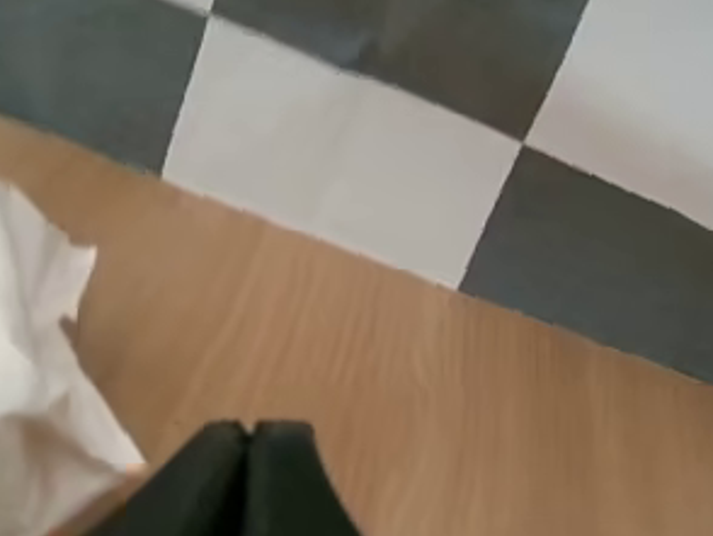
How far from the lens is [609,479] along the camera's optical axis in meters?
0.368

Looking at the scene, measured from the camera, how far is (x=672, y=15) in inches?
14.19

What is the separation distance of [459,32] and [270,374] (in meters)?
0.161

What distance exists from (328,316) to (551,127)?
12.6cm

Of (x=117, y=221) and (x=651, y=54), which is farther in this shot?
(x=117, y=221)

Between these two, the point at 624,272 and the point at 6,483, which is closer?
the point at 6,483

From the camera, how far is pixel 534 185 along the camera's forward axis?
1.388 feet

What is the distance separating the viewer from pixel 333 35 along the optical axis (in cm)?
40.9

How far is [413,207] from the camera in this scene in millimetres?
442

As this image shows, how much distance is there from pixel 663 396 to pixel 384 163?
0.164 metres

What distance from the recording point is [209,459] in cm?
10.4

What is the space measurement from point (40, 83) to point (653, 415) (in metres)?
0.318

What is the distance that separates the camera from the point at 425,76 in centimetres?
40.7

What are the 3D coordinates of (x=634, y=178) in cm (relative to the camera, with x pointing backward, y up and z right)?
(-40.7, 3.9, 12.1)

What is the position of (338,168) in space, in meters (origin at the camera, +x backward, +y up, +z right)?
(-0.440, 0.047, -0.008)

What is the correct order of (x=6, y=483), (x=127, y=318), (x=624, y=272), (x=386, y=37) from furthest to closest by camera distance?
(x=624, y=272) > (x=386, y=37) > (x=127, y=318) > (x=6, y=483)

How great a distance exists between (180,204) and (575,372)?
7.60 inches

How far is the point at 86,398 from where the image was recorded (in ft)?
0.821

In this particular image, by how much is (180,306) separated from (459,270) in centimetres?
14.3

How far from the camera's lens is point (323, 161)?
0.439m

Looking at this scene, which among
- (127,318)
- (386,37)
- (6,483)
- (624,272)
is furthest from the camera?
(624,272)

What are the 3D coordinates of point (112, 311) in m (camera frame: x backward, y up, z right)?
(-0.357, -0.016, -0.092)
